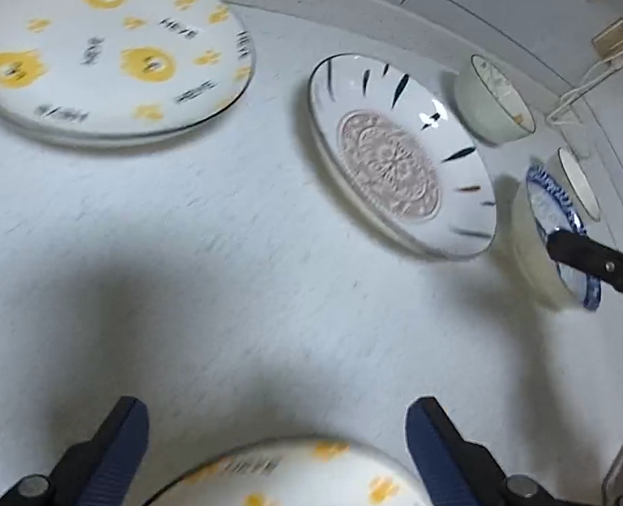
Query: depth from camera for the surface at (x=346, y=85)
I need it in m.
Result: approx. 0.349 metres
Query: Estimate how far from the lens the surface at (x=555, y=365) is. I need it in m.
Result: approx. 0.379 metres
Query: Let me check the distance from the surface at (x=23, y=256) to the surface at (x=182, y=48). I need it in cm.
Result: approx. 19.5 centimetres
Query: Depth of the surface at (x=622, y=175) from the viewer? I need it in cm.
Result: approx. 71.5 centimetres
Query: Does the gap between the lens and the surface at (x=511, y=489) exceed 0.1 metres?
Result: no
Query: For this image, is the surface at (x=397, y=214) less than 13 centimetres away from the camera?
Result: no
